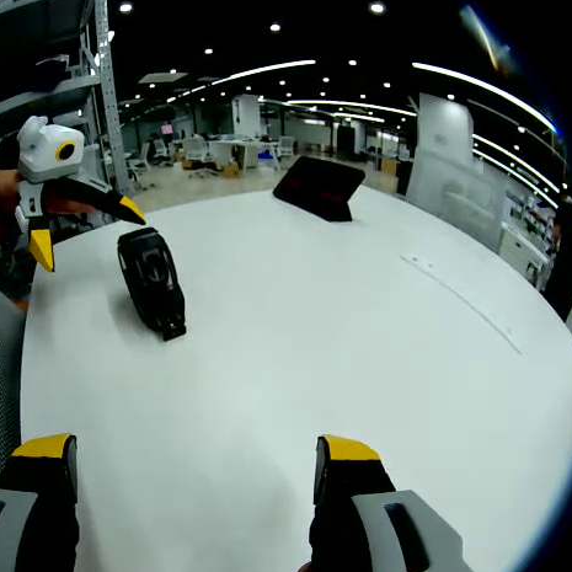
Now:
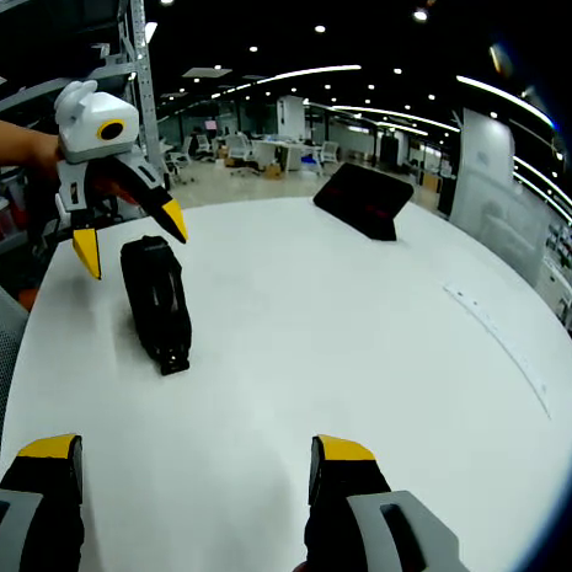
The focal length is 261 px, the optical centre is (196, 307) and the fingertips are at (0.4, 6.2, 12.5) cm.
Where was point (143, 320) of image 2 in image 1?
[143, 297]
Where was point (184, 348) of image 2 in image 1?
[180, 317]
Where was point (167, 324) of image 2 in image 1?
[164, 297]
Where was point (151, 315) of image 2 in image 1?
[150, 291]
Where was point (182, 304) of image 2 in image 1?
[175, 280]
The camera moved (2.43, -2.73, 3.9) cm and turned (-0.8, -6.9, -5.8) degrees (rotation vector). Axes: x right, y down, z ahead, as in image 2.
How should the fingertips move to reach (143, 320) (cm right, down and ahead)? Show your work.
In image 1: (143, 297)
Lens distortion: small
Without the rotation = (143, 297) rotated by (0.8, 6.9, 5.8) degrees = (176, 290)
Parallax in x = 176 - 143 = 33 px
Pixels from centre = 176 - 196 = -20 px
Depth = (focal length * move right - pixels from centre * move ahead) / parallax = (261 * 2.43 - (-20) * 3.9) / 33 = (634.23 - (-78)) / 33 = 712.23 / 33 = 21.6 cm
Right of the camera = (x - centre x) * depth / focal length = (143 - 196) * 21.6 / 261 = -4.4 cm
Down from the camera = (y - centre y) * depth / focal length = (320 - 307) * 21.6 / 261 = 1.1 cm
From the fingertips = (right, down, depth) - fingertips = (-4.4, 1.1, 21.6) - (0.4, 6.2, 12.5) = (-4.8, -5.1, 9.1) cm
Between the fingers? no
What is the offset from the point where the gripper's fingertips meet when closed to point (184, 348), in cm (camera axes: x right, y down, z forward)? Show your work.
In image 1: (180, 317)
Lens distortion: small
Without the rotation = (180, 317) rotated by (0.8, 6.9, 5.8) degrees = (211, 313)
Parallax in y = 313 - 348 = -35 px
Pixels from centre = 313 - 307 = 6 px
Depth = (focal length * move down - pixels from centre * move ahead) / parallax = (261 * (-2.73) - 6 * 3.9) / (-35) = (-712.53 - 23.4) / (-35) = -735.93 / (-35) = 21.0 cm
Right of the camera = (x - centre x) * depth / focal length = (184 - 196) * 21.0 / 261 = -1.0 cm
Down from the camera = (y - centre y) * depth / focal length = (348 - 307) * 21.0 / 261 = 3.3 cm
From the fingertips = (right, down, depth) - fingertips = (-1.0, 3.3, 21.0) - (0.4, 6.2, 12.5) = (-1.4, -2.9, 8.5) cm
Between the fingers? no
